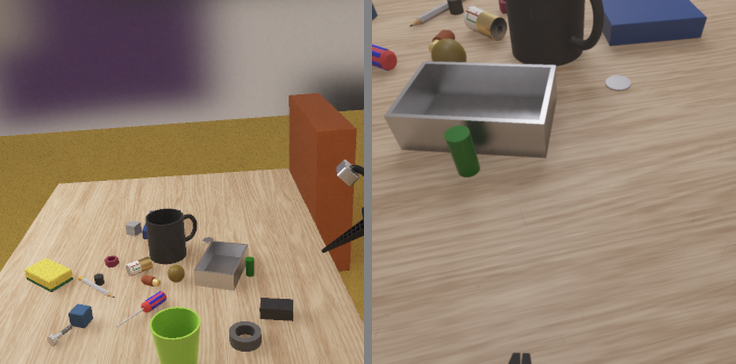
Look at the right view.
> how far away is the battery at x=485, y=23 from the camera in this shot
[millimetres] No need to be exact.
370 mm
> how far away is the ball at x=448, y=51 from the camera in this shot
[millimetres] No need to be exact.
313 mm
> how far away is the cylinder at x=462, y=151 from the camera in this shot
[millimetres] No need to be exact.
224 mm
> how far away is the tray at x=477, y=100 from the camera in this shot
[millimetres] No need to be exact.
303 mm
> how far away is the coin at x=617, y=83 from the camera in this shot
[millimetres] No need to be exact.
316 mm
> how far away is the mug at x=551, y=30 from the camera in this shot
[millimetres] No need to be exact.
315 mm
